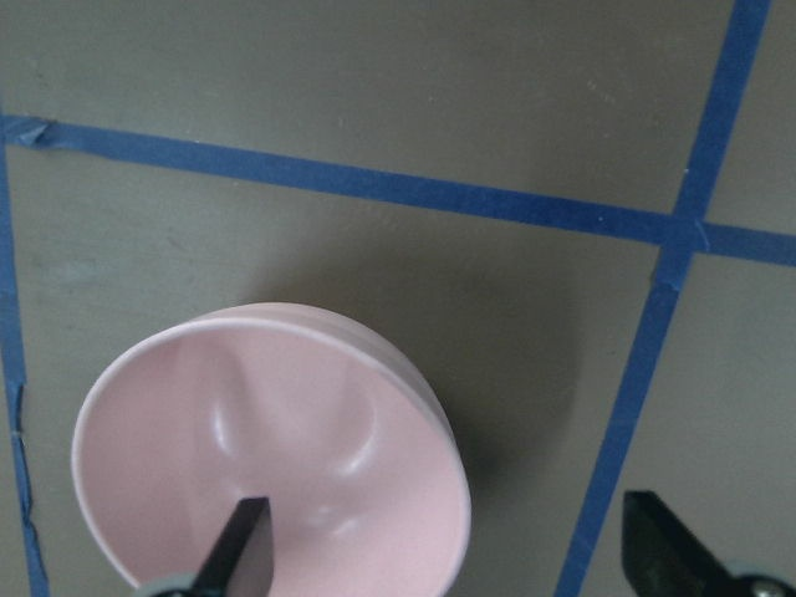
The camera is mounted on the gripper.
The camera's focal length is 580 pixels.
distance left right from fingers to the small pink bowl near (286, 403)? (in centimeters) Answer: 5.5cm left
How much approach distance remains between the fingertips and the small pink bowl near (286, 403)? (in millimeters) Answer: 55mm
